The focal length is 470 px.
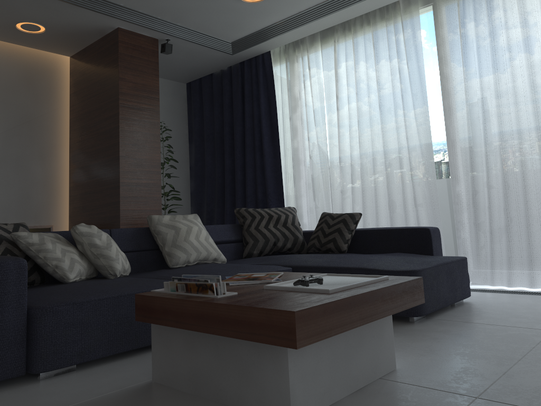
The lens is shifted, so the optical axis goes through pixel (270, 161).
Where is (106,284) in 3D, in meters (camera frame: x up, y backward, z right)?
(-0.63, -2.37, -0.83)

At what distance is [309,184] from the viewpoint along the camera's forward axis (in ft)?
16.3

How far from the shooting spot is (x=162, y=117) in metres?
6.03

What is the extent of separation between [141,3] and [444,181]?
3076 mm

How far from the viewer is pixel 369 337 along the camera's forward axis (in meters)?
1.70

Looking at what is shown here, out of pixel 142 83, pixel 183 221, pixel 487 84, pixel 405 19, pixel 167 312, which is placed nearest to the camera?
pixel 167 312

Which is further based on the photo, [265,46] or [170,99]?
[170,99]

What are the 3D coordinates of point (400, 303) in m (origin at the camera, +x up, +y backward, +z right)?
(-0.52, -1.70, 0.47)

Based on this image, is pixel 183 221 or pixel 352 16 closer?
pixel 183 221

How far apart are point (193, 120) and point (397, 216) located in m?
3.10

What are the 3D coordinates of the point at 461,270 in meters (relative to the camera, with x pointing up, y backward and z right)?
(-0.71, -3.04, 1.24)

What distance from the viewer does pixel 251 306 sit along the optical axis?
1.39 meters

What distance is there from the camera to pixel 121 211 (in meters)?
4.29

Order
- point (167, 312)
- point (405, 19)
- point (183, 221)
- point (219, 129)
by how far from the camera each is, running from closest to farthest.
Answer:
point (167, 312), point (183, 221), point (405, 19), point (219, 129)

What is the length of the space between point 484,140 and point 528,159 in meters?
0.35

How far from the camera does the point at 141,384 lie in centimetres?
179

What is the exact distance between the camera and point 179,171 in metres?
6.12

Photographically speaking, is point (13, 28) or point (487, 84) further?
point (13, 28)

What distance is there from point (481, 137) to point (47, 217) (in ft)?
14.1

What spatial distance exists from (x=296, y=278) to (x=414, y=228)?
1737 mm

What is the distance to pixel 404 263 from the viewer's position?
291 cm

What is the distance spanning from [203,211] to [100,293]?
3883mm

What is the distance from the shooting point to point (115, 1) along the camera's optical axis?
4016mm
